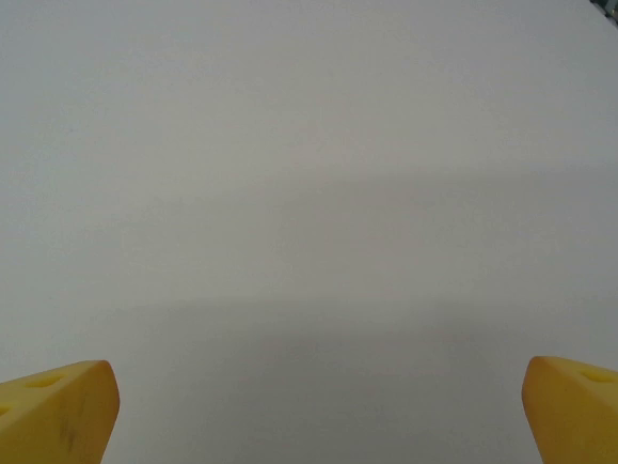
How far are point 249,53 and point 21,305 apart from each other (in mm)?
213

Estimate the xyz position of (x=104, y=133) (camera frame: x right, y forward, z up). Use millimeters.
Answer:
(-120, 243, 58)

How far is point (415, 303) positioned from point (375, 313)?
0.70 inches

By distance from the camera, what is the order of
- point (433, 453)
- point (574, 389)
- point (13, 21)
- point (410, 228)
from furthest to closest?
point (13, 21), point (410, 228), point (433, 453), point (574, 389)

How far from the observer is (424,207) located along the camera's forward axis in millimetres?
202

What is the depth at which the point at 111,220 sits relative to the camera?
20.1 centimetres

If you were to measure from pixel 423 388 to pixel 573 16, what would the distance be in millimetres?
337

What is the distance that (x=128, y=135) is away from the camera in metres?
0.24

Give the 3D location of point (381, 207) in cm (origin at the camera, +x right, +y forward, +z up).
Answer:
(3.5, 20.3, 1.2)

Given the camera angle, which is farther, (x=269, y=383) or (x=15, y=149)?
(x=15, y=149)

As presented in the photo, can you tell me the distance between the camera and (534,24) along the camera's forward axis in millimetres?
317

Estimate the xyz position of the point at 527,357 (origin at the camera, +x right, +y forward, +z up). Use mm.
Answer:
(82, 155, -47)

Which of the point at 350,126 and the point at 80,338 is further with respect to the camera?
the point at 350,126

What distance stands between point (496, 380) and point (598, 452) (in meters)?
0.08

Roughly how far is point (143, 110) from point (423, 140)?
0.557ft

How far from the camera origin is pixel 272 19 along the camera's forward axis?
328 millimetres

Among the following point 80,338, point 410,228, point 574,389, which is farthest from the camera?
point 410,228

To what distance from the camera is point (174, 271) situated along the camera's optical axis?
0.18m

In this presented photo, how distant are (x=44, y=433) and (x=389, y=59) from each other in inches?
11.19

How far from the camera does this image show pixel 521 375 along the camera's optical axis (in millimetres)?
151

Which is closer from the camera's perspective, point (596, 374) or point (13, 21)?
point (596, 374)

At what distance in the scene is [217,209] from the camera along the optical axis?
0.672 feet

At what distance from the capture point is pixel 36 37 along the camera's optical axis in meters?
0.32
